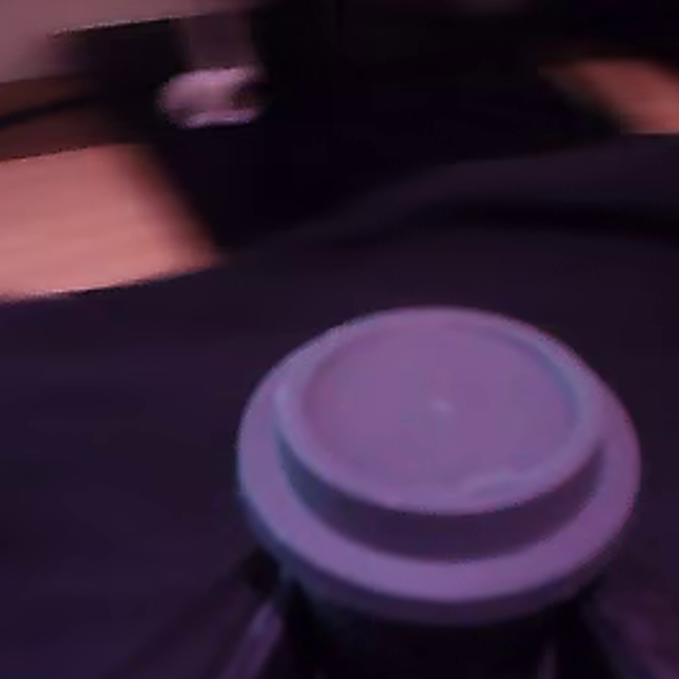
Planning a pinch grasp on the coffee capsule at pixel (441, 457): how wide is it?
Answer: 3 centimeters
